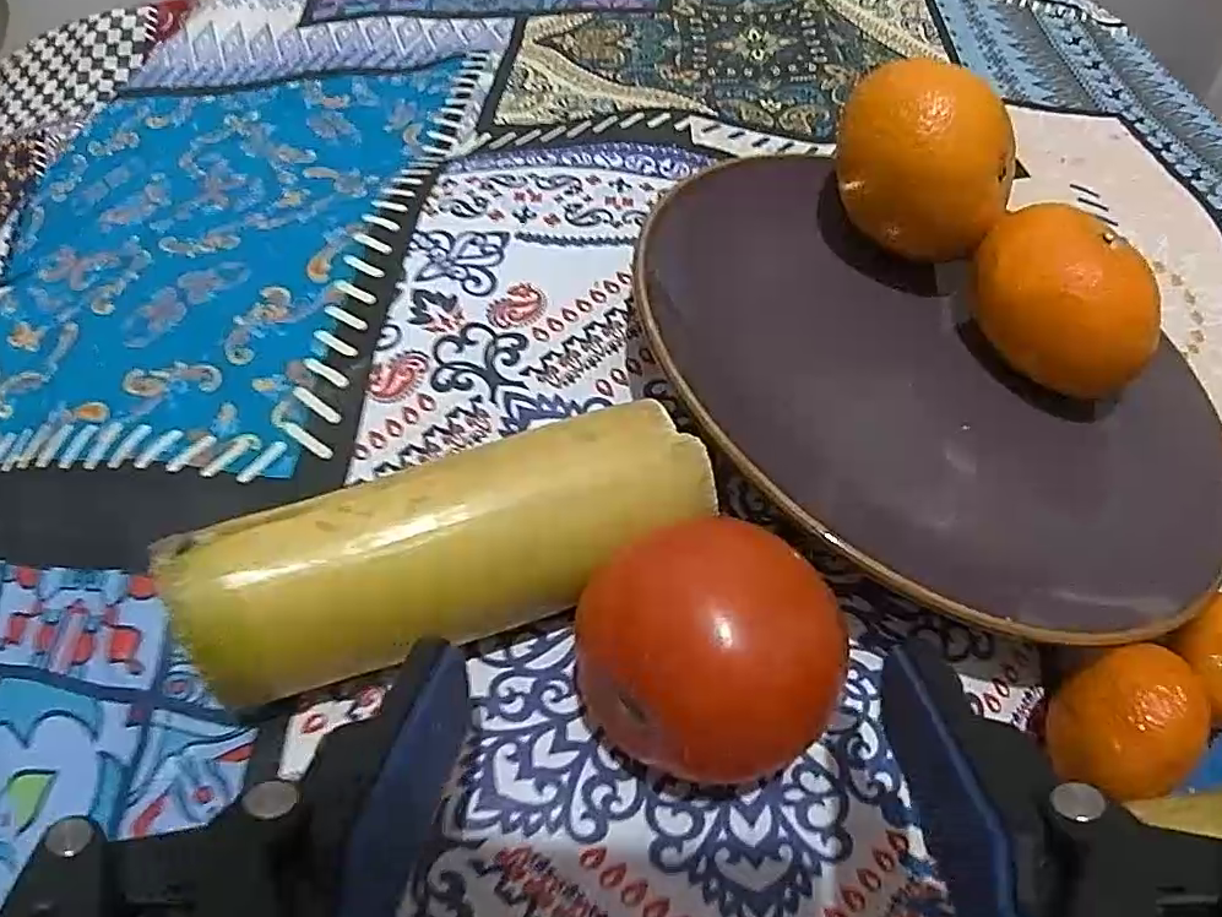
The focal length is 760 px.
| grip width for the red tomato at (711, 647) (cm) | 4.5 |
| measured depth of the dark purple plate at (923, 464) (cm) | 18.5 |
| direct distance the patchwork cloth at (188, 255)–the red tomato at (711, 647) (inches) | 8.3 |
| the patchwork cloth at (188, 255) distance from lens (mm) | 201 |
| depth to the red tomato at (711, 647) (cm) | 11.0 |
